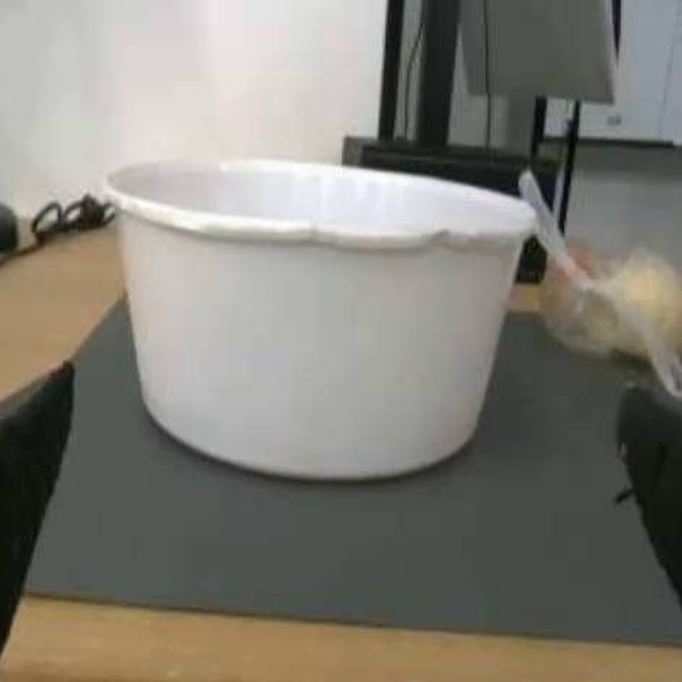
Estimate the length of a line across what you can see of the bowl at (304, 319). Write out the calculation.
Real span ~ 18.6 cm
Endpoints: (128, 303), (498, 338)
Span in pixels = sqrt((498 - 128)**2 + (338 - 303)**2) = 372 px
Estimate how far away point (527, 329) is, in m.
0.588
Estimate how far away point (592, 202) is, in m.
2.947
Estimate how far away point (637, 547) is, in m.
0.320
